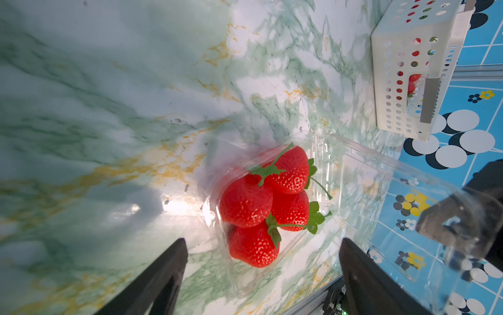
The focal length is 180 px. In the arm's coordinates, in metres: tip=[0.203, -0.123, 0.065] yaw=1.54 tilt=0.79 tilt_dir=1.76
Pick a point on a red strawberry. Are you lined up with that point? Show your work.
Red strawberry: pixel (252, 248)
Spot straight below the gripper: (226, 218)
Error right in the image ≈ 0.016 m
Error up in the image ≈ -0.031 m
Image right, in the arm's axes = (cos(yaw), sin(yaw)) = (cos(1.54), sin(1.54)) = (0.031, 1.000)
Image up, in the arm's axes = (-sin(yaw), cos(yaw)) = (-1.000, 0.031)
Move = error right * image right + error up * image up = 0.016 * (0.031, 1.000) + (-0.031) * (-1.000, 0.031) = (0.031, 0.015) m
Target = tip + move = (0.203, -0.123) + (0.031, 0.015) = (0.234, -0.108) m
Distance to move = sqrt(0.031^2 + 0.015^2) = 0.034 m
Lined up (within 0.02 m)? 0.034 >= 0.02, so no
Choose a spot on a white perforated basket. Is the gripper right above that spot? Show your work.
White perforated basket: pixel (420, 33)
Spot straight below the gripper: (226, 218)
Error right in the image ≈ 0.246 m
Error up in the image ≈ 0.134 m
Image right, in the arm's axes = (cos(yaw), sin(yaw)) = (cos(1.54), sin(1.54)) = (0.031, 1.000)
Image up, in the arm's axes = (-sin(yaw), cos(yaw)) = (-1.000, 0.031)
Move = error right * image right + error up * image up = 0.246 * (0.031, 1.000) + 0.134 * (-1.000, 0.031) = (-0.126, 0.250) m
Target = tip + move = (0.203, -0.123) + (-0.126, 0.250) = (0.077, 0.127) m
Distance to move = sqrt((-0.126)^2 + 0.250^2) = 0.280 m
Lined up (within 0.02 m)? 0.280 >= 0.02, so no
